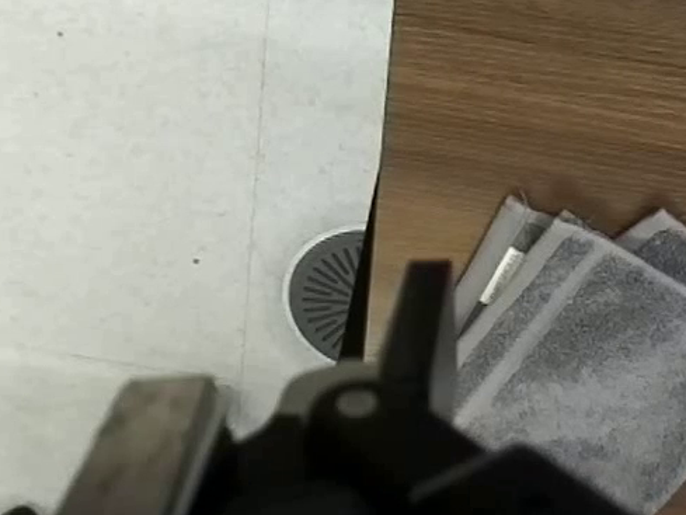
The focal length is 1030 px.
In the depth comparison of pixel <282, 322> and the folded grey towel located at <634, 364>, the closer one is the folded grey towel located at <634, 364>.
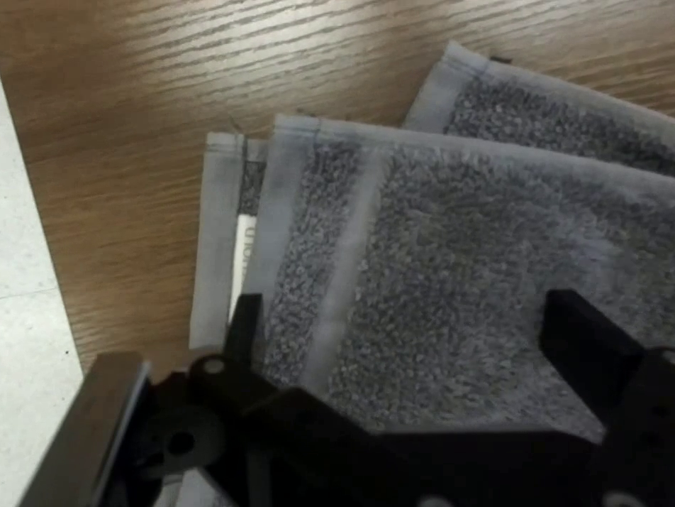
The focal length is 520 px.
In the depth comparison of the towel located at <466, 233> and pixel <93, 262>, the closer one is the towel located at <466, 233>.
